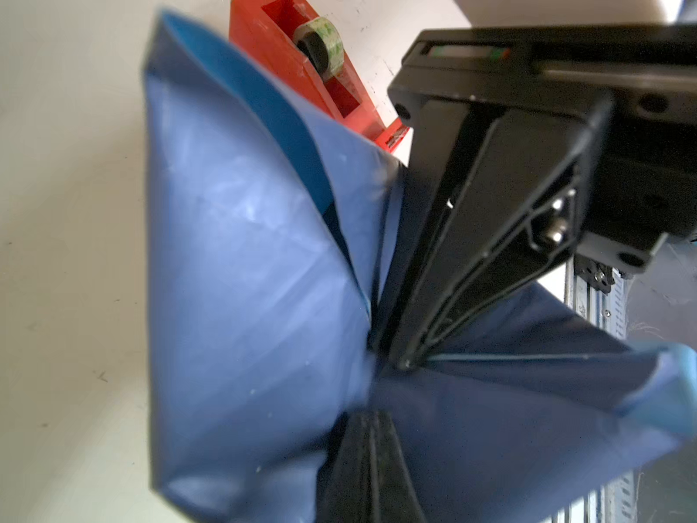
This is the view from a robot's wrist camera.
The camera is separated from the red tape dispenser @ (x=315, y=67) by 22.1 cm.
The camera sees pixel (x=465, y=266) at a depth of 8.4 cm.
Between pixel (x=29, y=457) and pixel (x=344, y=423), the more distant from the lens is pixel (x=29, y=457).
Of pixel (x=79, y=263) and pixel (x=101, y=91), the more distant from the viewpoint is pixel (x=101, y=91).
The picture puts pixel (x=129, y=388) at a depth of 18.1 cm.
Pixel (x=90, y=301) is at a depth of 18.6 cm.
